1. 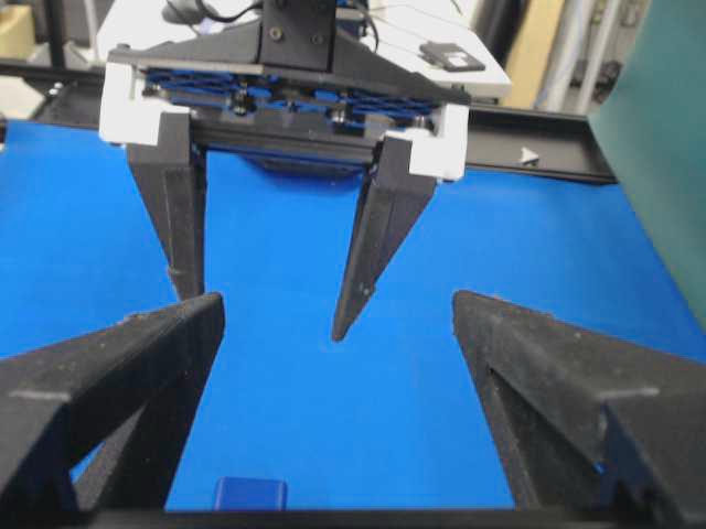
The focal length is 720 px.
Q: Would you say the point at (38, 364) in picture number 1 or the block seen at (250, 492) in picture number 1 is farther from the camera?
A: The block seen at (250, 492) in picture number 1
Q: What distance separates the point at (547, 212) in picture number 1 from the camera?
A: 0.747 m
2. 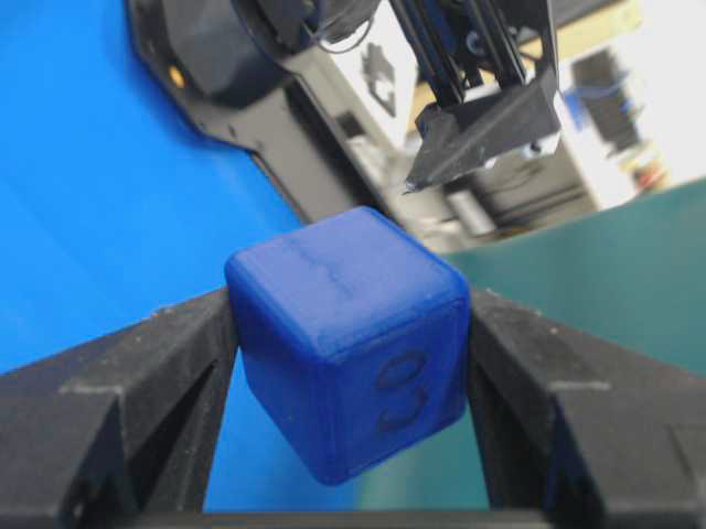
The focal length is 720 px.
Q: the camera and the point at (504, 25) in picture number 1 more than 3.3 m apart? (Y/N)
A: N
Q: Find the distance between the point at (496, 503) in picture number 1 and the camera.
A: 0.466 m
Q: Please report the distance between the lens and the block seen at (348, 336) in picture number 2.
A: 0.125 m
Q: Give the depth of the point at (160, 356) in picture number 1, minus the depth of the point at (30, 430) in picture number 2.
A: 0.037 m
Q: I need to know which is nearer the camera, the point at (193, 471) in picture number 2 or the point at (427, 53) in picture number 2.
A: The point at (193, 471) in picture number 2
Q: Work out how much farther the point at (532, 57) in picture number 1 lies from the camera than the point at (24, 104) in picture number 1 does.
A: 1.506 m
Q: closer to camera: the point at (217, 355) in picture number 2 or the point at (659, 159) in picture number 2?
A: The point at (217, 355) in picture number 2
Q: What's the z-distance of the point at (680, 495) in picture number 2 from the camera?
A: 0.077 m
